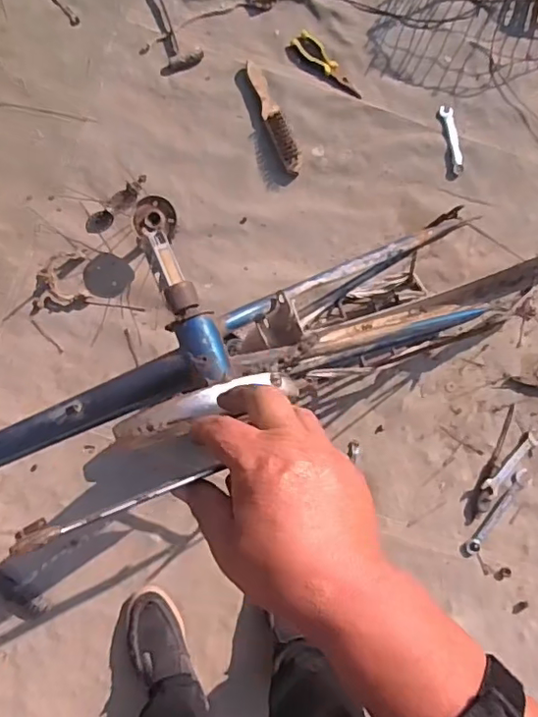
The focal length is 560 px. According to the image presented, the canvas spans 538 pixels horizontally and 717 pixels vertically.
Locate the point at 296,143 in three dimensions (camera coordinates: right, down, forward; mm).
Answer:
(57, -441, 1153)

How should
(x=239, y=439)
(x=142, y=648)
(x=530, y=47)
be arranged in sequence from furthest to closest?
(x=530, y=47) → (x=142, y=648) → (x=239, y=439)

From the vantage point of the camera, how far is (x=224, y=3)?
1175mm

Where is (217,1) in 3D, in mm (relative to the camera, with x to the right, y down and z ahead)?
(-108, -746, 1173)

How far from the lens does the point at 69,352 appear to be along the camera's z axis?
43.46 inches

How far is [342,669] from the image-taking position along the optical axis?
26.9cm

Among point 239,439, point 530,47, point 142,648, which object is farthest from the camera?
point 530,47

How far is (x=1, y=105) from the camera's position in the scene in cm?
112.4

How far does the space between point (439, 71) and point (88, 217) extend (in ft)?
2.628

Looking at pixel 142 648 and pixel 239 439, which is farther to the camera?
pixel 142 648

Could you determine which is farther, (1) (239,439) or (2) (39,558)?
(2) (39,558)

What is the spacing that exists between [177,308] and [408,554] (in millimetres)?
797

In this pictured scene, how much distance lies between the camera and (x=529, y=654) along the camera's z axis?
3.542 ft

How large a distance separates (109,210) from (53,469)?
1.707ft

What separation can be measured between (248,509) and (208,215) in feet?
3.072

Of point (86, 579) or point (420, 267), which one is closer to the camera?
point (86, 579)

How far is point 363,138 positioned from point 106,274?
0.605 metres

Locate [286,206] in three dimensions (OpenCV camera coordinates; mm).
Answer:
(35, -310, 1147)

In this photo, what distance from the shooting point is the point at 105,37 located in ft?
3.758

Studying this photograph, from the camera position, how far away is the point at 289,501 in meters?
0.295

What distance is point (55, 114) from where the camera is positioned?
1.129 metres

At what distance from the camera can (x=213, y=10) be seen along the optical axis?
1.174m

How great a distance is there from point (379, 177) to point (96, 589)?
1.000 metres
